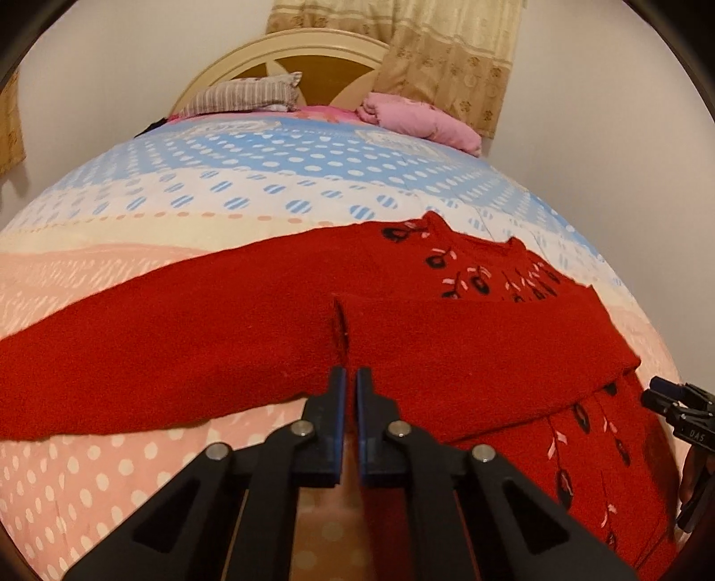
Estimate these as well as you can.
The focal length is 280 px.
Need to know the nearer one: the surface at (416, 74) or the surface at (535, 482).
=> the surface at (535, 482)
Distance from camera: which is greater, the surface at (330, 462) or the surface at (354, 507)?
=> the surface at (354, 507)
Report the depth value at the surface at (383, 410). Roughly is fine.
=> 9 cm
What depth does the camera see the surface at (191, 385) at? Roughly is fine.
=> 12 cm
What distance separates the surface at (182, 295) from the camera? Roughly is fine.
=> 17 cm
